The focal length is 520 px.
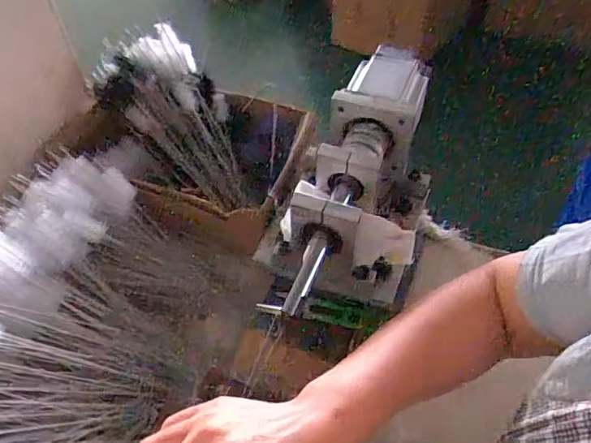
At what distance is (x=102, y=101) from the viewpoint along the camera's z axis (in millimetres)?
659

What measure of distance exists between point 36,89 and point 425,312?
0.510 meters

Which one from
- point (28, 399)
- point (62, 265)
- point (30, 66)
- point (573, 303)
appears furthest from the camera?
point (30, 66)

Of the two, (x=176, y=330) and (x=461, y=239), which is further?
(x=461, y=239)

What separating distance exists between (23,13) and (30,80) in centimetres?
7.3

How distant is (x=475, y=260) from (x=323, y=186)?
0.750ft

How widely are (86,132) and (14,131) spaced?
8.0cm

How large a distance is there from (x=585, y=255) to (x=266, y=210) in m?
0.309

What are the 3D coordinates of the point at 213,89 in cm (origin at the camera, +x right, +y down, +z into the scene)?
(-10.7, -17.2, 68.2)

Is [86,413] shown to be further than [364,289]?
No

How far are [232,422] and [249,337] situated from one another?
21.7cm

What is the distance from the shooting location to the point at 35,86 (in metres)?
0.609

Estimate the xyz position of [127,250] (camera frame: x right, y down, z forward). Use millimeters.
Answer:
(-176, 30, 547)

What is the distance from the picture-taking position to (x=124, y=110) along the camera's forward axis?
0.663 meters

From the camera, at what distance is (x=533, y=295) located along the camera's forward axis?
350 millimetres

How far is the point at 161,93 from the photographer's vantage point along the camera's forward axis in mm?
664

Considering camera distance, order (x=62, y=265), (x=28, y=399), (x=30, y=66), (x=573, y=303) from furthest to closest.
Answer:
(x=30, y=66)
(x=62, y=265)
(x=28, y=399)
(x=573, y=303)

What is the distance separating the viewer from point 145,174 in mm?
661

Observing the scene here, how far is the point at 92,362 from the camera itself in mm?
459

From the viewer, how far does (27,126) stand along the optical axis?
0.615m

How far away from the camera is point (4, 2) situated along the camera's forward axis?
0.557 meters

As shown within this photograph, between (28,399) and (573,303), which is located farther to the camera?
(28,399)

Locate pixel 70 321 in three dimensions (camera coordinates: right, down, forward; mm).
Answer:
(-199, 89, 462)
